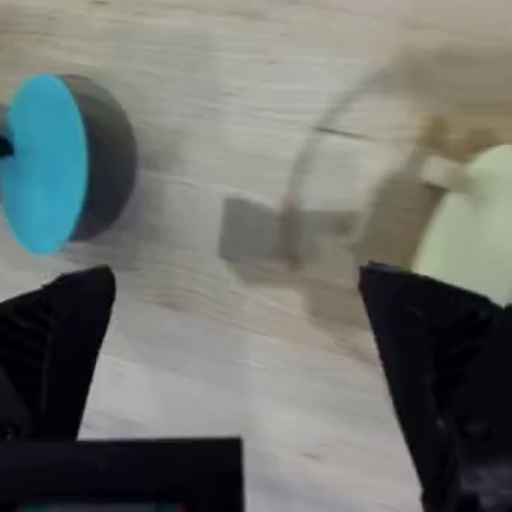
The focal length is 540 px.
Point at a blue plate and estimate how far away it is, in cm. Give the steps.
Position in the image: (43, 173)
Edges: (43, 76), (43, 253)
Size in the image = 253 - 76 = 177 px
Physical size ≈ 11.6 cm
Distance = focal length * physical size / size in the image = 540 * 11.6 / 177 = 35.4 cm
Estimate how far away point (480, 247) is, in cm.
23.3
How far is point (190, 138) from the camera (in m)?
0.346
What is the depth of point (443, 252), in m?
0.275
